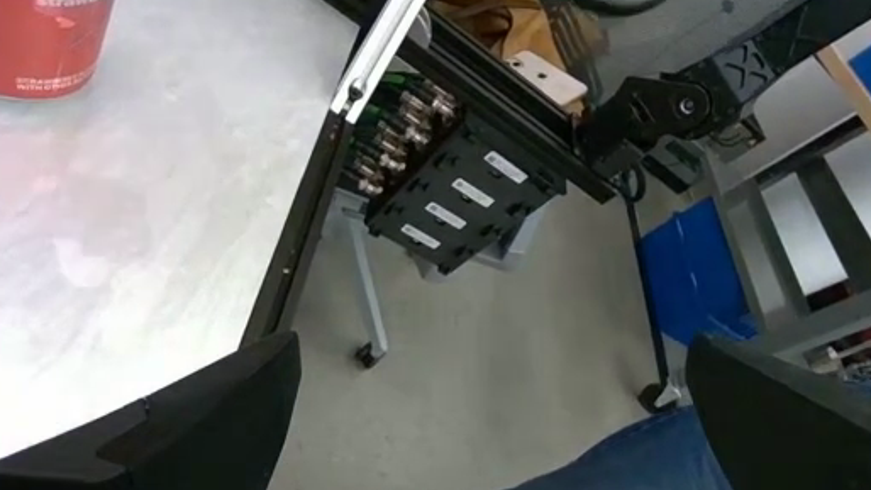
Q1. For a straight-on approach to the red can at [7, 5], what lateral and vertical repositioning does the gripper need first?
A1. 16.5 cm to the left, 7.4 cm up

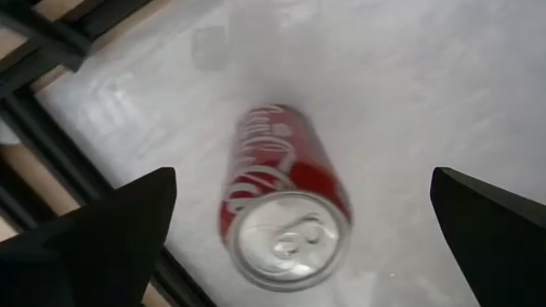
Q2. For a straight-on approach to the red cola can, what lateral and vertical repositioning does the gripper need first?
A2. 0.3 cm to the left, 3.7 cm down

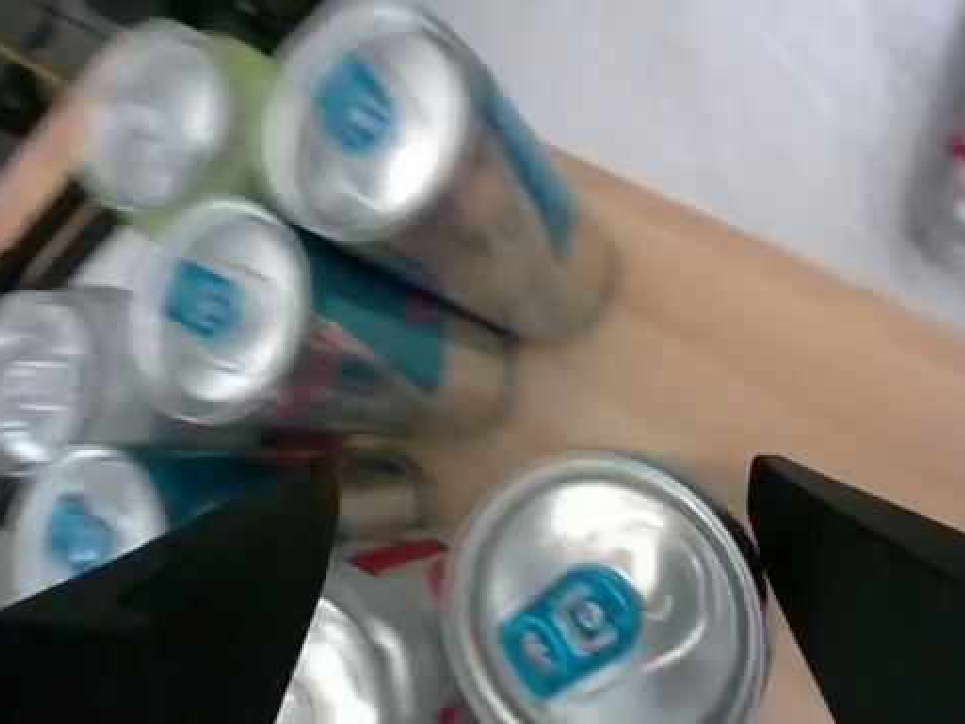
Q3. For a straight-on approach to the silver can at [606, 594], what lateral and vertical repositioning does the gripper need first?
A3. 1.0 cm to the right, 1.3 cm down

